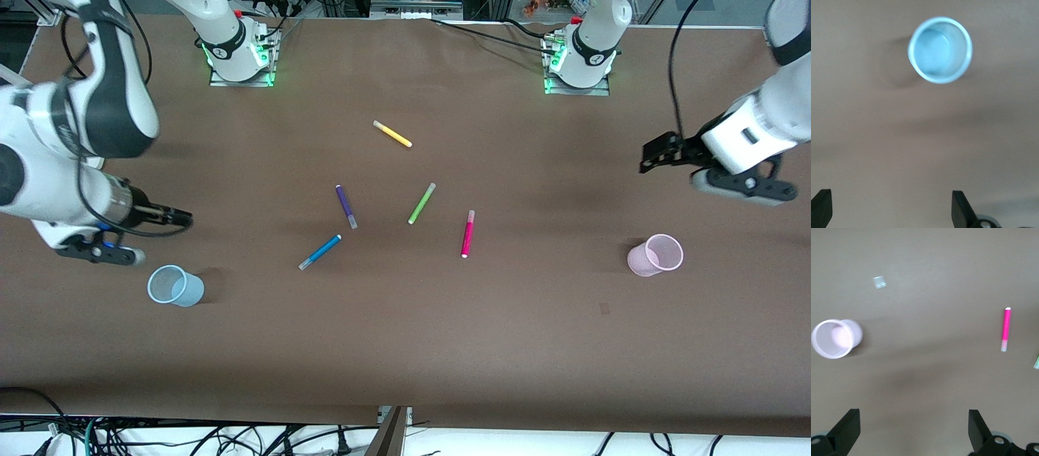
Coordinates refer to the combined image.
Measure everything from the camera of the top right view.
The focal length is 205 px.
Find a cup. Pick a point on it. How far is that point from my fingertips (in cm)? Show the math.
Where the fingertips would meet: at (894, 195), depth ≈ 16.4 cm
Cup: at (940, 48), depth ≈ 38.4 cm
Forward = object depth − fingertip depth = 38.4 − 16.4 = 22.0 cm
Right of the fingertips ≈ 7.2 cm
Down from the fingertips ≈ -19.6 cm
Distance = √(forward² + right² + down²) = √(22.0² + 7.2² + (-19.6)²) = 30.3 cm
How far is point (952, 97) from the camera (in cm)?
41.7
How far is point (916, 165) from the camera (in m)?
0.459
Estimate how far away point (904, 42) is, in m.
0.376
